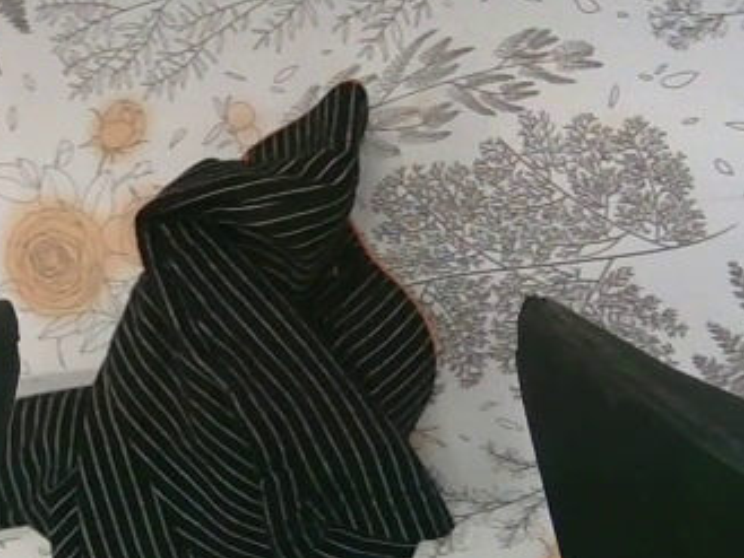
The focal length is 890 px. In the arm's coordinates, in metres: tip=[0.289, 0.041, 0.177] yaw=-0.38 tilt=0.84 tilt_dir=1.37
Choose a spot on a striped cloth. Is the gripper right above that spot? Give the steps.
Striped cloth: pixel (231, 498)
Where the gripper would land: (364, 234)
Error right in the image ≈ -0.038 m
Error up in the image ≈ -0.082 m
Image right, in the arm's axes = (cos(yaw), sin(yaw)) = (cos(-0.38), sin(-0.38)) = (0.929, -0.371)
Image up, in the arm's axes = (-sin(yaw), cos(yaw)) = (0.371, 0.929)
Move = error right × image right + error up × image up = -0.038 × (0.929, -0.371) + (-0.082) × (0.371, 0.929) = (-0.066, -0.062) m
New position = tip + move = (0.289, 0.041) + (-0.066, -0.062) = (0.223, -0.021) m
Length of the move = √((-0.066)² + (-0.062)²) = 0.091 m
Lined up (within 0.02 m)? 0.091 ≥ 0.02, so no
